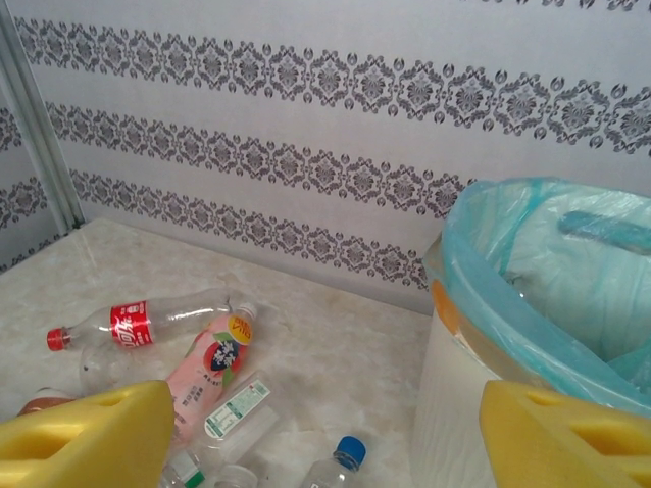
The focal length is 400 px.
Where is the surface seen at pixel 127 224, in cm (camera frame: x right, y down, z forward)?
(-41.4, -4.2, 83.4)

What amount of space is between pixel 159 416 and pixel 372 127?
0.506 metres

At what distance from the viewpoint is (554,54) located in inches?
16.85

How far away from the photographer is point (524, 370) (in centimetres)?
21.7

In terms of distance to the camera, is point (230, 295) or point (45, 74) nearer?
point (230, 295)

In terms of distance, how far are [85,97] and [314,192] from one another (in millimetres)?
442

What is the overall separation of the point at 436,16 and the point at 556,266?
304mm

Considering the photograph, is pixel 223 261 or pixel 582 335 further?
pixel 223 261

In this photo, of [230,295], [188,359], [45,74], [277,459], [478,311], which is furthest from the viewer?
[45,74]

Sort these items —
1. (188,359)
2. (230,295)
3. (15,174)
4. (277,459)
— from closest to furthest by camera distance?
(277,459) < (188,359) < (230,295) < (15,174)

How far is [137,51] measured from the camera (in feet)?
2.003

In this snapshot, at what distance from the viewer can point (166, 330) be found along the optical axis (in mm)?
574

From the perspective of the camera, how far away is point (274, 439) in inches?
18.51

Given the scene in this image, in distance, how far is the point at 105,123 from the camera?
70.8cm

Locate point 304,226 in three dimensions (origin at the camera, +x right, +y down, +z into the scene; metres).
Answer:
(-0.035, -0.030, 0.671)

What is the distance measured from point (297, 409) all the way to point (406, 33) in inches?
18.75

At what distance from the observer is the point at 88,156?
30.29 inches

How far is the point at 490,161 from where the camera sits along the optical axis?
510 millimetres

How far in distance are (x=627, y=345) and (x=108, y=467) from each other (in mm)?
463

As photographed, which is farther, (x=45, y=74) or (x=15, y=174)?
(x=15, y=174)

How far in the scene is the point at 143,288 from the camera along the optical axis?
67.8 cm

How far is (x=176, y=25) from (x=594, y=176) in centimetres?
58.7

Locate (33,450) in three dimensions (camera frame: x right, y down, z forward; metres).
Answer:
(-0.051, 0.036, 0.070)
